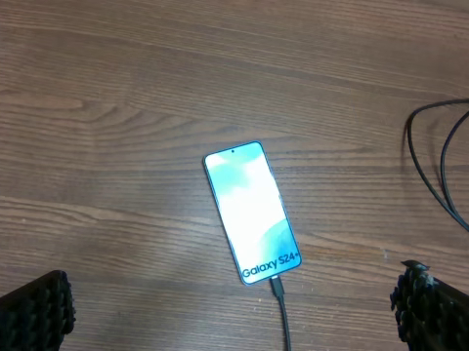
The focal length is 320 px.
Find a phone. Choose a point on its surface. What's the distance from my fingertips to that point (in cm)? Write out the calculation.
Where the fingertips would meet: at (221, 288), depth ≈ 9.5 cm
Phone: at (253, 213), depth ≈ 37.3 cm
Ahead = object depth - fingertip depth = 37.3 - 9.5 = 27.8 cm
Right of the fingertips ≈ 3.5 cm
Down from the fingertips ≈ 1.0 cm
Distance = √(ahead² + right² + down²) = √(27.8² + 3.5² + 1.0²) = 28.0 cm
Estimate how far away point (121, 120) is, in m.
0.377
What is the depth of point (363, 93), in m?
0.439
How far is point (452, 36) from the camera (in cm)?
48.5
